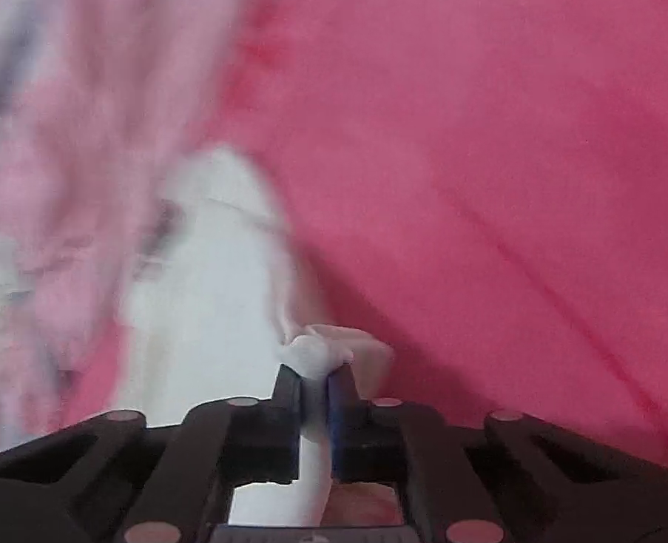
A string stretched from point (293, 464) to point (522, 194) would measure 12cm.
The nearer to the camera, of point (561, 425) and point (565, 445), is point (565, 445).
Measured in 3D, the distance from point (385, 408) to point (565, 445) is 3cm.
